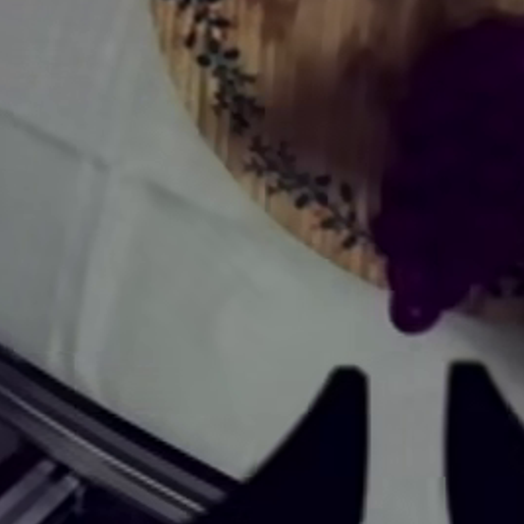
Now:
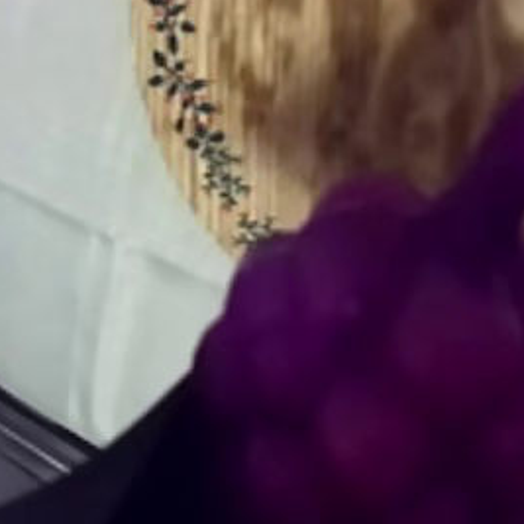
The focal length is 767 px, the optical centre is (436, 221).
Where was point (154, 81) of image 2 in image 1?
out of view
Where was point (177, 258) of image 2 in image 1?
[177, 186]
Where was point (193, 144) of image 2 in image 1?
[204, 61]
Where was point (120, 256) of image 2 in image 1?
[114, 184]
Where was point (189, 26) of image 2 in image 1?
out of view
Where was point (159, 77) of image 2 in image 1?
out of view
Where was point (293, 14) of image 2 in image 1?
out of view
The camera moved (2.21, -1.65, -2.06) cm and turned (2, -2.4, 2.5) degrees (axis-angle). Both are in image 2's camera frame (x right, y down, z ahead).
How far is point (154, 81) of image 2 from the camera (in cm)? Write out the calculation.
Same point in image 1: out of view, so can't triangulate
Depth by eye ~ 31.7 cm
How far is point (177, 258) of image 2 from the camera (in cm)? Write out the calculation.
Same point in image 1: (177, 186)
Lens distortion: too large to triangulate
Depth by eye ~ 34.7 cm
